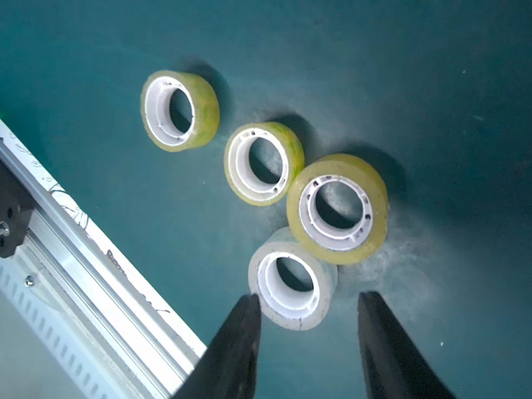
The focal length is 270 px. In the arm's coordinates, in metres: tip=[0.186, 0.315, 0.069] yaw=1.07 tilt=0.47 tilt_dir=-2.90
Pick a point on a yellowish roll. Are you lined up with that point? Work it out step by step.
Yellowish roll: at (340, 246)
Spot straight below the gripper: (330, 262)
Gap right in the image ≈ 0.004 m
Gap up in the image ≈ 0.008 m
Image right, in the arm's axes = (cos(yaw), sin(yaw)) = (cos(1.07), sin(1.07)) = (0.480, 0.877)
Image up, in the arm's axes = (-sin(yaw), cos(yaw)) = (-0.877, 0.480)
Move = gap right × image right + gap up × image up = 0.004 × (0.480, 0.877) + 0.008 × (-0.877, 0.480) = (-0.005, 0.007) m
Goal = tip + move = (0.186, 0.315) + (-0.005, 0.007) = (0.181, 0.322) m
Length of the move = √((-0.005)² + 0.007²) = 0.009 m
Lined up (within 0.02 m)? 0.009 < 0.02, so yes
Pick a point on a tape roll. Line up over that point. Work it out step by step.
Tape roll: at (174, 139)
Spot straight below the gripper: (330, 262)
Gap right in the image ≈ -0.094 m
Gap up in the image ≈ 0.055 m
Image right, in the arm's axes = (cos(yaw), sin(yaw)) = (cos(1.07), sin(1.07)) = (0.480, 0.877)
Image up, in the arm's axes = (-sin(yaw), cos(yaw)) = (-0.877, 0.480)
Move = gap right × image right + gap up × image up = -0.094 × (0.480, 0.877) + 0.055 × (-0.877, 0.480) = (-0.093, -0.056) m
Goal = tip + move = (0.186, 0.315) + (-0.093, -0.056) = (0.093, 0.259) m
Length of the move = √((-0.093)² + (-0.056)²) = 0.109 m
Lined up already (within 0.02 m)? 0.109 ≥ 0.02, so no
